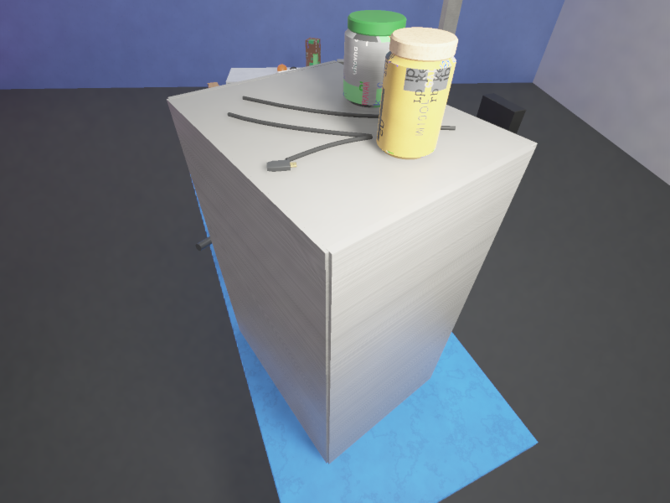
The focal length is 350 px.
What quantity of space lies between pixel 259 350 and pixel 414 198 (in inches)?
23.76

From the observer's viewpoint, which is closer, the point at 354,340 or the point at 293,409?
the point at 354,340

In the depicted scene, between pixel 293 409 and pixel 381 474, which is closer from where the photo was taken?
pixel 381 474

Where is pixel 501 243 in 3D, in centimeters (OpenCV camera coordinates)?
(103.1, -4.9, 216.9)

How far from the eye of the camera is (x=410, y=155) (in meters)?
0.390

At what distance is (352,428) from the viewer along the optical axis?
667 mm

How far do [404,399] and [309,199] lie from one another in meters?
0.635

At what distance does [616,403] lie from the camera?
147.4 centimetres

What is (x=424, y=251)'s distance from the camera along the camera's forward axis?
398mm

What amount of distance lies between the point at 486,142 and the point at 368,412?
515 mm

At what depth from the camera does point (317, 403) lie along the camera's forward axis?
0.551 meters

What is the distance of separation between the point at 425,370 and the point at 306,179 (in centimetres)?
57.8

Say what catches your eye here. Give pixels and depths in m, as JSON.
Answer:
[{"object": "plug", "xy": [280, 165], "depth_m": 0.375}, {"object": "jar", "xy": [368, 54], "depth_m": 0.449}]

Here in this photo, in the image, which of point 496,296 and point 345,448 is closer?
point 345,448

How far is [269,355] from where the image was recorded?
0.731 m

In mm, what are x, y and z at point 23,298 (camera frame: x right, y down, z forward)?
(-1614, 241, 1814)

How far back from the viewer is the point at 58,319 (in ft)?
5.654

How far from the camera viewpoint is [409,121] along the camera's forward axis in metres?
0.364
